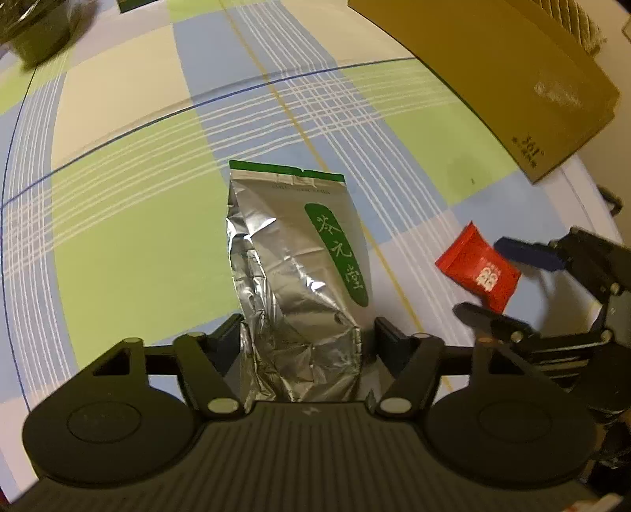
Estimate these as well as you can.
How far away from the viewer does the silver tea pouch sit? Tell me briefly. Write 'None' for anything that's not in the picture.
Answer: Roughly 0.127 metres from the viewpoint.
